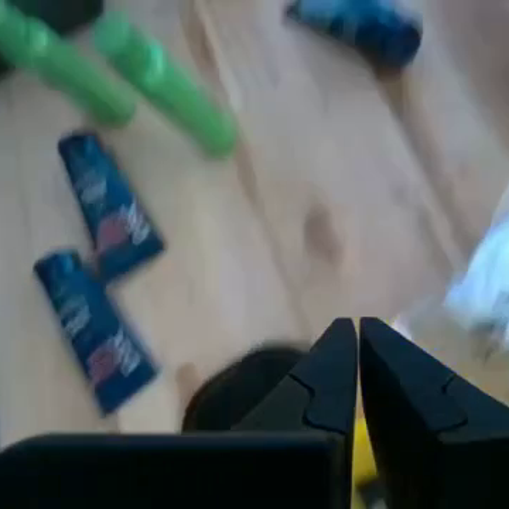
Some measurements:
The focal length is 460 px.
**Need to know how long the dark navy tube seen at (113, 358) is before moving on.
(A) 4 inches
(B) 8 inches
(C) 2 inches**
A

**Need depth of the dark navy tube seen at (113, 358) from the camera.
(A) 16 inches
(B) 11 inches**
B

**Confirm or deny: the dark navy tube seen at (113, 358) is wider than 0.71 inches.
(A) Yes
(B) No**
A

